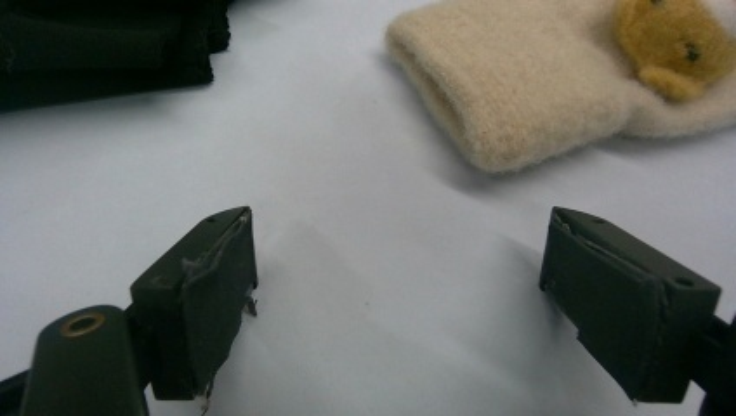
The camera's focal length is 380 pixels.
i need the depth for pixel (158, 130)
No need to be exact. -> 13 centimeters
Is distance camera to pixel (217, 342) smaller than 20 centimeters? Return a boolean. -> True
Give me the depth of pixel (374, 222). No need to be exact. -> 11 centimeters
